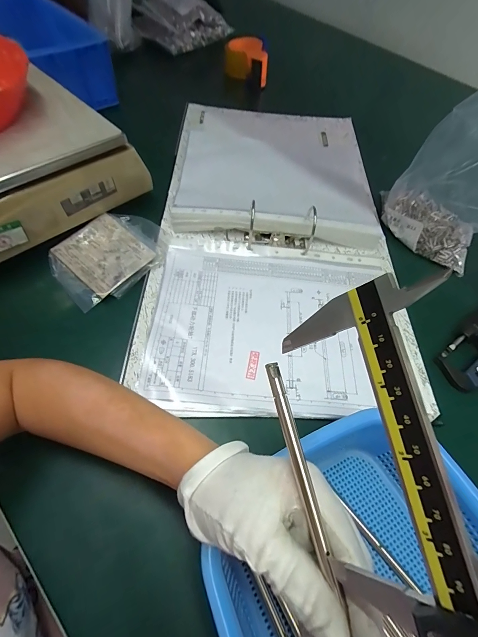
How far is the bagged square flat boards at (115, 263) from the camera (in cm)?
41.7
